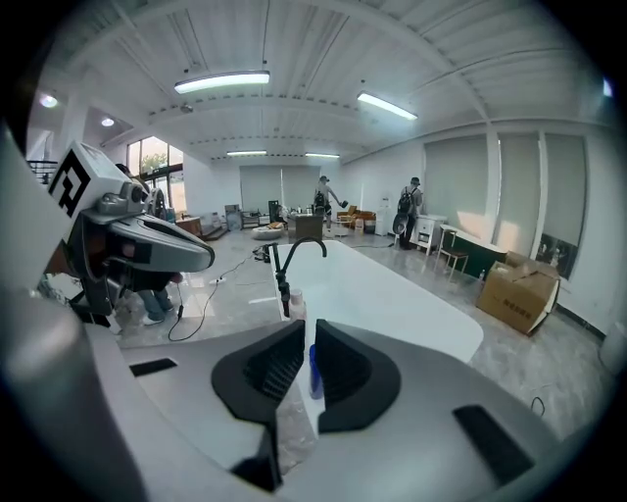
From the lens, pixel (276, 309) is about 143 cm away.
Of pixel (298, 194) and pixel (387, 198), the one sitting further away is pixel (298, 194).
As for pixel (361, 225) and pixel (405, 290), the farther away is pixel (361, 225).
Relative to the camera, pixel (180, 211) sits at a depth of 503 cm.
Measured in 3D, the distance from pixel (361, 225) to pixel (405, 290) is 397 cm.
